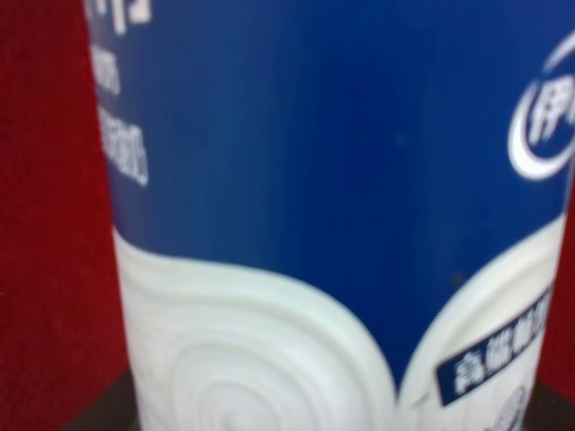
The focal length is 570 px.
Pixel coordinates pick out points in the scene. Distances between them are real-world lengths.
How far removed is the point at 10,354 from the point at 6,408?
36 millimetres

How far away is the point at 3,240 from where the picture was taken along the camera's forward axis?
40.9 centimetres

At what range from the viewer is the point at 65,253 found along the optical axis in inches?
15.79

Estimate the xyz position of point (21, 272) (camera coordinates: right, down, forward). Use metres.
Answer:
(-0.183, 0.039, 0.403)

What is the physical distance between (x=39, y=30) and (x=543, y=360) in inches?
16.33

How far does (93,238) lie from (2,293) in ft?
0.24

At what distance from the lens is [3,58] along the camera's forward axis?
432 millimetres

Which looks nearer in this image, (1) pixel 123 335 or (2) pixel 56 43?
(1) pixel 123 335

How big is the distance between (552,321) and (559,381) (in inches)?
1.42

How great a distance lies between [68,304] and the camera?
0.40 m

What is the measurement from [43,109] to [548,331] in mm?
372

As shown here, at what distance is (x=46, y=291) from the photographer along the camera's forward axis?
39.8cm

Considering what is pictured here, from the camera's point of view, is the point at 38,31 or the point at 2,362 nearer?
the point at 2,362

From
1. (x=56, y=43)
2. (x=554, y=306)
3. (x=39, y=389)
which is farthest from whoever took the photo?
(x=56, y=43)

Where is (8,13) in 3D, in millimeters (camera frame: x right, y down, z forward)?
(-208, -150, 435)

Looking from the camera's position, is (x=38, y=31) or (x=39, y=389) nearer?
(x=39, y=389)

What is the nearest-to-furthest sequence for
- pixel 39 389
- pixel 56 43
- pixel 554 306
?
pixel 554 306 < pixel 39 389 < pixel 56 43

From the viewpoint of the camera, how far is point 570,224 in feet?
1.19

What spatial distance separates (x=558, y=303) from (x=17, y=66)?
40.6 centimetres

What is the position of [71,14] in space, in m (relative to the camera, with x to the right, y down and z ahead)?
(-0.159, -0.148, 0.430)

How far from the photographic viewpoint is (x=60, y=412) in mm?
384

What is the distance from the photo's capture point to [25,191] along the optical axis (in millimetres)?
412

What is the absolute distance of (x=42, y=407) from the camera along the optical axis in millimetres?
386
